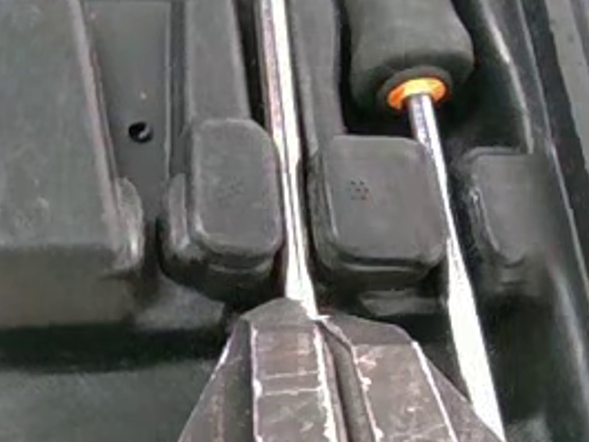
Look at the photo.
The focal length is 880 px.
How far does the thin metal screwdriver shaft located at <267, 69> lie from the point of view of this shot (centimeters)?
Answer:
The distance between the lens and the thin metal screwdriver shaft located at <267, 69> is 13.2 cm.
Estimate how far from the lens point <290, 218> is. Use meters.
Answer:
The estimated depth of point <290, 218> from the camera is 0.122 m.
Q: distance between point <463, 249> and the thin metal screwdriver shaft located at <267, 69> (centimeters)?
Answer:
Taking depth into account, point <463, 249> and the thin metal screwdriver shaft located at <267, 69> are 3.9 cm apart.
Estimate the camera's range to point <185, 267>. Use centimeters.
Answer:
Looking through the camera, point <185, 267> is about 11.6 cm away.
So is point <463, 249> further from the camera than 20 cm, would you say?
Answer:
Nope
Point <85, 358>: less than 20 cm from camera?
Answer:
Yep
